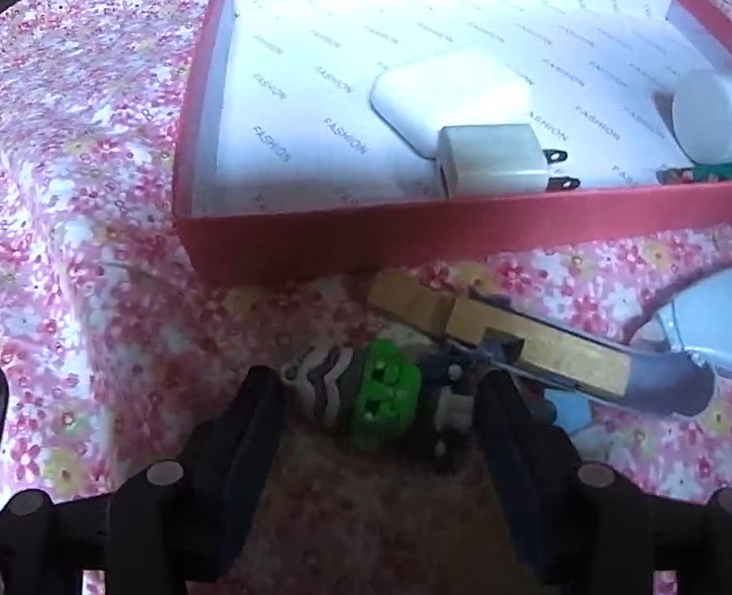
**Question:** Please determine whether the surface at <108, 84> is closer to the camera than the surface at <689, 393>. Answer yes or no.
**Answer:** no

**Question:** If you measured straight from the surface at <689, 393> to the surface at <225, 263> with a ruler, what would you get?
**Answer:** The distance separating the surface at <689, 393> and the surface at <225, 263> is roughly 128 mm.

**Question:** Find the depth of the surface at <64, 440>.
**Answer:** The depth of the surface at <64, 440> is 112 mm.

